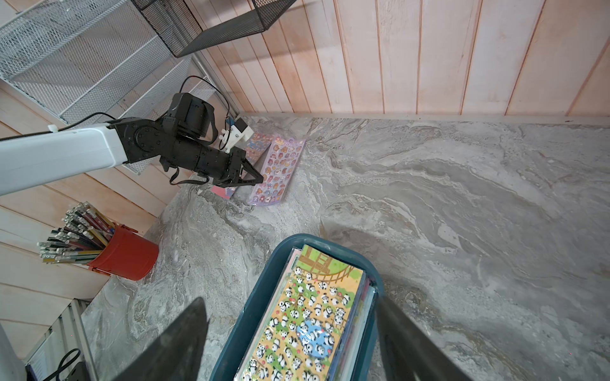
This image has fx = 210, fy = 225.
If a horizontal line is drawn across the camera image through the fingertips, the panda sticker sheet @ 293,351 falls below it.
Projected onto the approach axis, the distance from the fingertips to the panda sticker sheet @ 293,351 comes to 9.0 cm.
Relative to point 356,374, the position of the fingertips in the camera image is higher.
